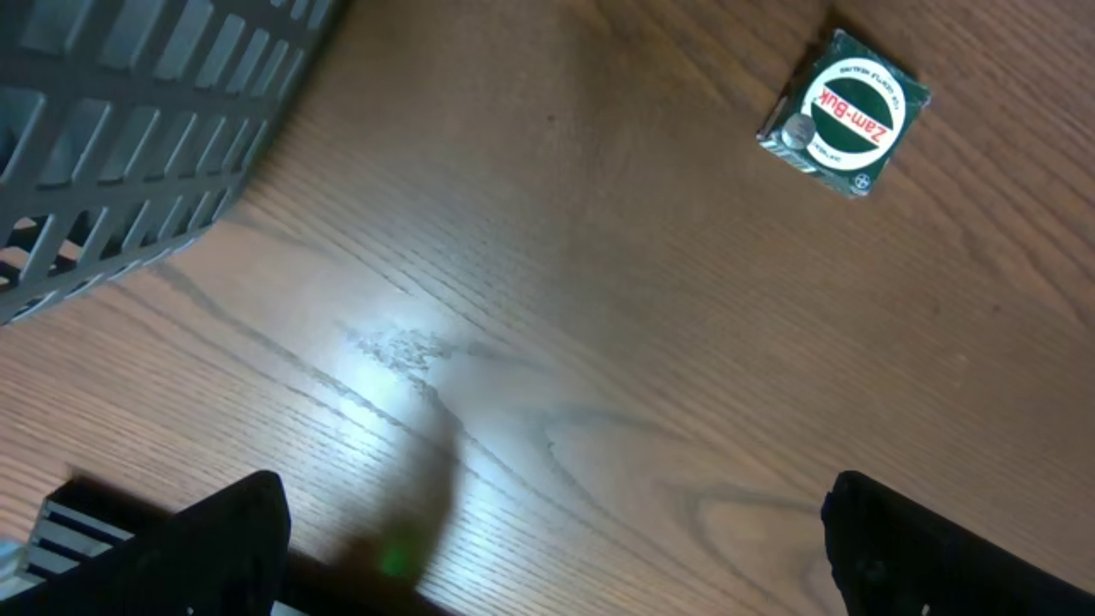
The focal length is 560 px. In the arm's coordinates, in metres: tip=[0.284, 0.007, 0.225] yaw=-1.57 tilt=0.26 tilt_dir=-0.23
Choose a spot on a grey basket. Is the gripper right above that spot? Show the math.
Grey basket: pixel (149, 82)
Spot straight below the gripper: (525, 284)
Error right in the picture ≈ -0.111 m
Error up in the picture ≈ 0.083 m
Picture right, in the arm's axes = (cos(yaw), sin(yaw)) = (cos(-1.57), sin(-1.57)) = (0.001, -1.000)
Picture up, in the arm's axes = (-sin(yaw), cos(yaw)) = (1.000, 0.001)
Move = error right × picture right + error up × picture up = -0.111 × (0.001, -1.000) + 0.083 × (1.000, 0.001) = (0.083, 0.111) m
New position = tip + move = (0.284, 0.007) + (0.083, 0.111) = (0.367, 0.118) m
Distance to move = √(0.083² + 0.111²) = 0.139 m
Lined up (within 0.02 m)? 0.139 ≥ 0.02, so no
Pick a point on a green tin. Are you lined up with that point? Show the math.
Green tin: pixel (849, 105)
Spot straight below the gripper: (525, 284)
Error right in the picture ≈ 0.167 m
Error up in the picture ≈ 0.100 m
Picture right, in the arm's axes = (cos(yaw), sin(yaw)) = (cos(-1.57), sin(-1.57)) = (0.001, -1.000)
Picture up, in the arm's axes = (-sin(yaw), cos(yaw)) = (1.000, 0.001)
Move = error right × picture right + error up × picture up = 0.167 × (0.001, -1.000) + 0.100 × (1.000, 0.001) = (0.100, -0.167) m
New position = tip + move = (0.284, 0.007) + (0.100, -0.167) = (0.384, -0.160) m
Distance to move = √(0.100² + (-0.167)²) = 0.195 m
Lined up (within 0.02 m)? 0.195 ≥ 0.02, so no
